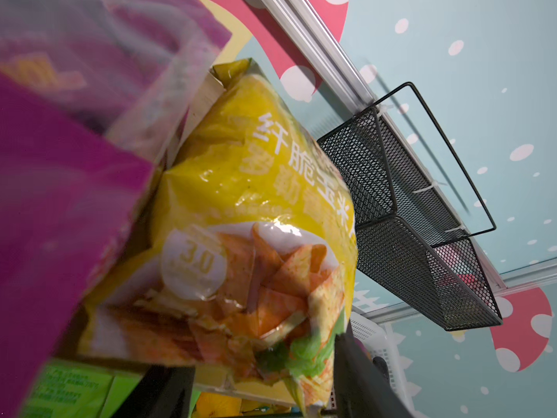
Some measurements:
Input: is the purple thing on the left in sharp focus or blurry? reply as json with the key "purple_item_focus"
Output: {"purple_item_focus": "blurry"}
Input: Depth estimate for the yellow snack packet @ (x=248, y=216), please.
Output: Around 3.3 inches
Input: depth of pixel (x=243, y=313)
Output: Around 3.2 inches
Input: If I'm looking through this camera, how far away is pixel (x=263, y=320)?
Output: Around 3.4 inches
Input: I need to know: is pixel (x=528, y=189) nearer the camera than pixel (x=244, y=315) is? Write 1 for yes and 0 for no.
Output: 0
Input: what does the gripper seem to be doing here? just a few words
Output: picking up a bag of chips
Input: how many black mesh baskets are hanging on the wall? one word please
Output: two
